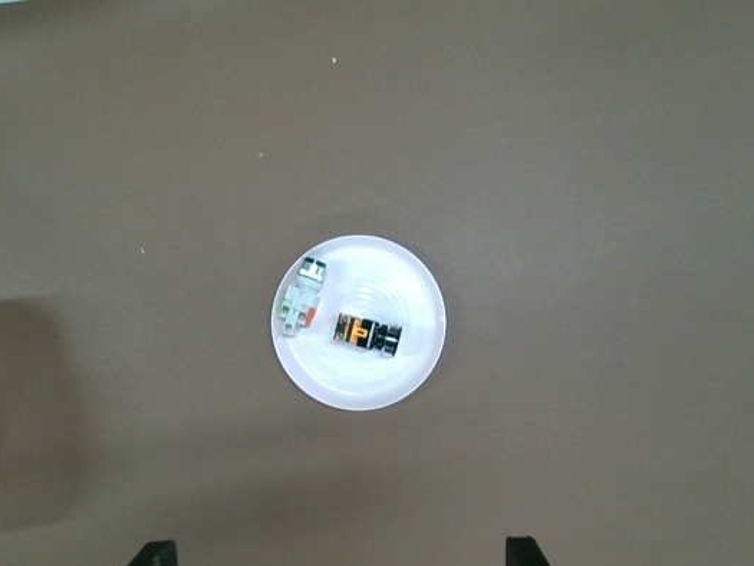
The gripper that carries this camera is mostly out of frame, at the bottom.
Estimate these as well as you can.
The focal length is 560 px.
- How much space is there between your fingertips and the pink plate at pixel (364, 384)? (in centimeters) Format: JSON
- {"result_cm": 44}
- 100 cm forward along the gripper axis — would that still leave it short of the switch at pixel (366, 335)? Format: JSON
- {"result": false}
